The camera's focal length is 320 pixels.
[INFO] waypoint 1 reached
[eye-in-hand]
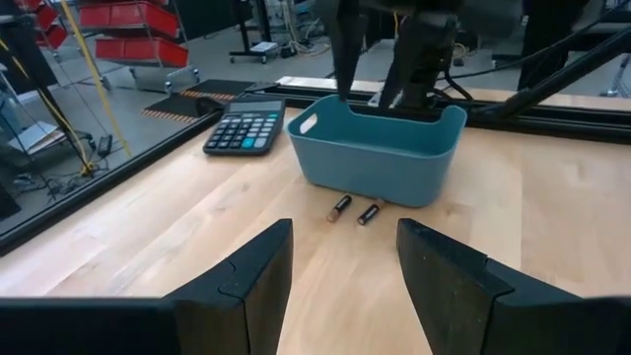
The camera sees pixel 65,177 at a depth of 2.4 m.
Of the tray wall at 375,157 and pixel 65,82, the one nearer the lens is the tray wall at 375,157.
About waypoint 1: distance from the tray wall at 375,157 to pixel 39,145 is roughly 3.2 m
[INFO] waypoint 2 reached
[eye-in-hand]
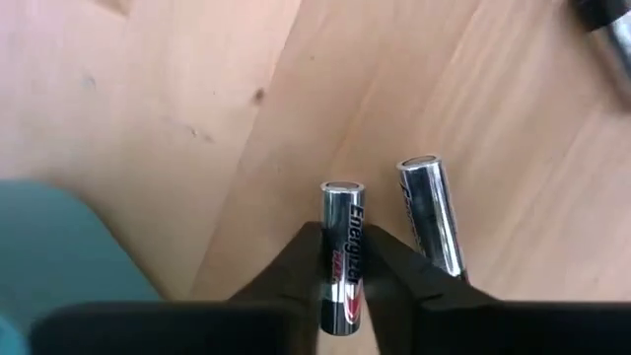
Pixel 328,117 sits 0.1 m from the camera.
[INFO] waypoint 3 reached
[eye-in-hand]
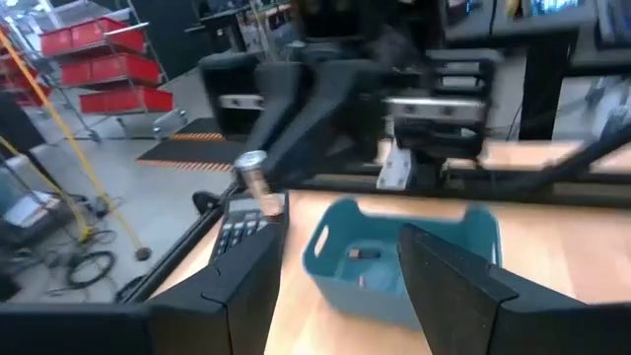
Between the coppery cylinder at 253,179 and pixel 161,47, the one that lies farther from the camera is pixel 161,47.
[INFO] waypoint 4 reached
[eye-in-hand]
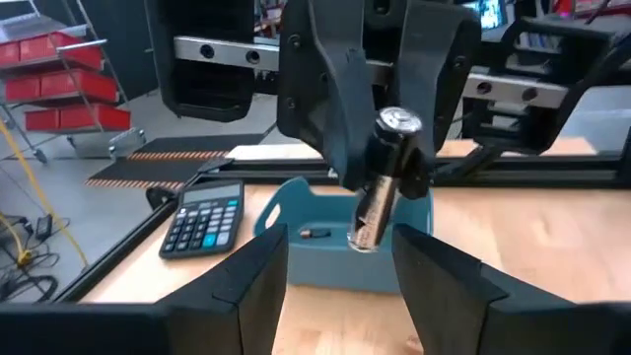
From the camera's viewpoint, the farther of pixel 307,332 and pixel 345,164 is pixel 307,332.
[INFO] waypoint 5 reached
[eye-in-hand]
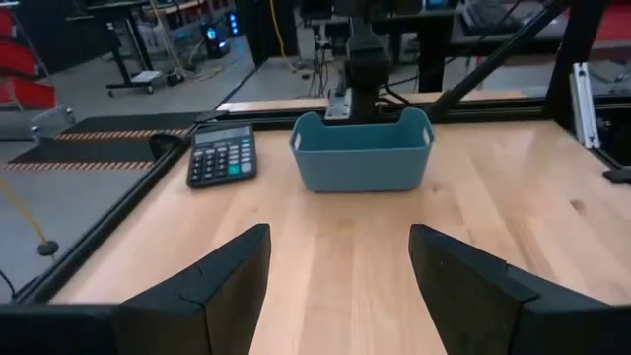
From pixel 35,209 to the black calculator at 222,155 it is 2.4 m.
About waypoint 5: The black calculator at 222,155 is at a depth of 0.6 m.
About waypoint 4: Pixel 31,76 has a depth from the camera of 3.4 m.
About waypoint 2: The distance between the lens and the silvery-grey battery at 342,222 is 0.1 m.
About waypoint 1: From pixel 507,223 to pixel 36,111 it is 3.9 m.
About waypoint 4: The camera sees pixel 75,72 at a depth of 3.3 m.
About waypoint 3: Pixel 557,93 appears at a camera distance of 0.7 m.
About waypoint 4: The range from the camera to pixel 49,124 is 3.6 m.
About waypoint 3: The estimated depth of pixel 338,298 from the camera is 0.3 m.
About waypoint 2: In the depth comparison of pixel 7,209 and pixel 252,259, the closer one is pixel 7,209.
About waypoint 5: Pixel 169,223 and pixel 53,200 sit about 2.4 m from each other.
